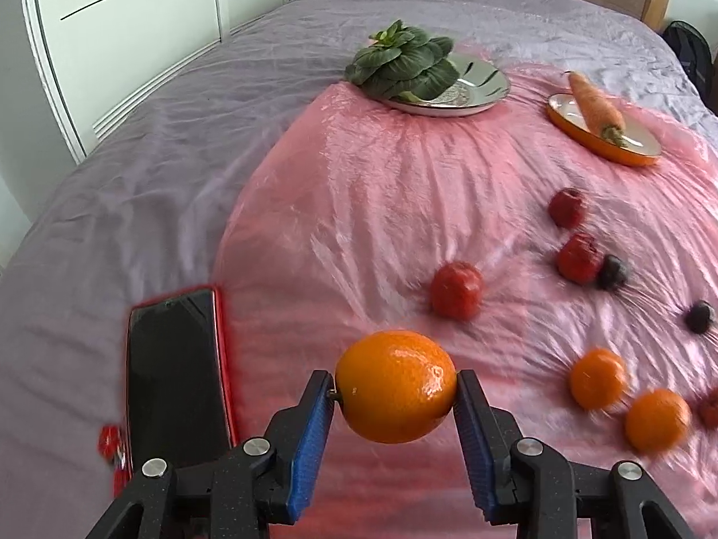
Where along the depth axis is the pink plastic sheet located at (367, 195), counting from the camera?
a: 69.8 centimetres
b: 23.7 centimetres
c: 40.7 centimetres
b
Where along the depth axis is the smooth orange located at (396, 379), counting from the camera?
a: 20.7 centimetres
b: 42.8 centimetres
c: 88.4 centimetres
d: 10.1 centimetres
d
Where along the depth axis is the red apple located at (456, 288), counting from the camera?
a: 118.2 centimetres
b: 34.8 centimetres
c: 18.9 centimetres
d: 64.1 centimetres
c
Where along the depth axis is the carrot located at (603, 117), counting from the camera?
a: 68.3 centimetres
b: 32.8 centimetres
b
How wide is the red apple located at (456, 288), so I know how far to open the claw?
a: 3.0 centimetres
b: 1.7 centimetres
a
